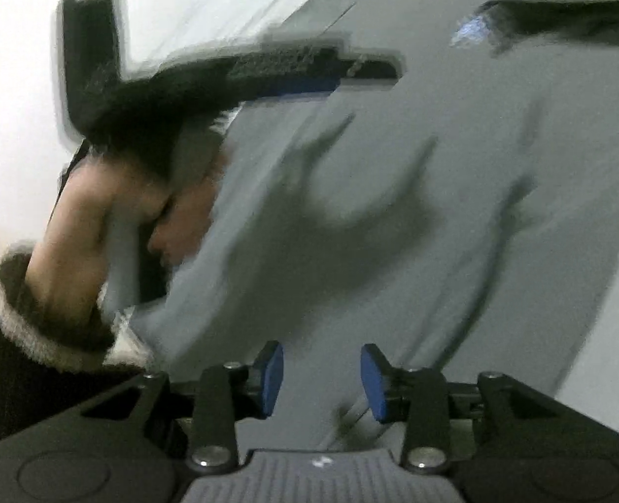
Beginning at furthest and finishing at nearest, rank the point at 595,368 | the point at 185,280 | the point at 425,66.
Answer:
the point at 185,280
the point at 425,66
the point at 595,368

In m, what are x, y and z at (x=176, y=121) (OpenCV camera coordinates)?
(-0.062, -0.061, 0.156)

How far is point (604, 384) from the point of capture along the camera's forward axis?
119 millimetres

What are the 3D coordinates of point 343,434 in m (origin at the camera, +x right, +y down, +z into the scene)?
(0.019, 0.106, 0.193)

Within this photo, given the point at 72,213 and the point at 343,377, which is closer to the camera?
the point at 72,213

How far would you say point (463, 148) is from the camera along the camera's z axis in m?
0.212

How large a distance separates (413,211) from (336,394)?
4.76 inches

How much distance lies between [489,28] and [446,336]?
0.783 feet

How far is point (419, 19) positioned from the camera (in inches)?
11.18

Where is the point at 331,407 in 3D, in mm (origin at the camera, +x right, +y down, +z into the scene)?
(13, 93, 204)

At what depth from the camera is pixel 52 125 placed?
1148mm

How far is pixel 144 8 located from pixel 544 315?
179.8 cm

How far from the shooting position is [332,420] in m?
0.200

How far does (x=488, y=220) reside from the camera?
7.18 inches

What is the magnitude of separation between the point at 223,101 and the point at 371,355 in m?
0.119

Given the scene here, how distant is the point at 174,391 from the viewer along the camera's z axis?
8.6 cm

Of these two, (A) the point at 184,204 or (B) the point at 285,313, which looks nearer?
(A) the point at 184,204

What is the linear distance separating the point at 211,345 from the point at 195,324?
0.112ft

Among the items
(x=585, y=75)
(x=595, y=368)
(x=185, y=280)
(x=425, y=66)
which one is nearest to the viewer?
(x=595, y=368)

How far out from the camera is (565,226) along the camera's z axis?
5.99 inches

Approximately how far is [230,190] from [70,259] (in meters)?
0.194

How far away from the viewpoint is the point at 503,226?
0.177 metres

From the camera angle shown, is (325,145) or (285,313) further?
(325,145)
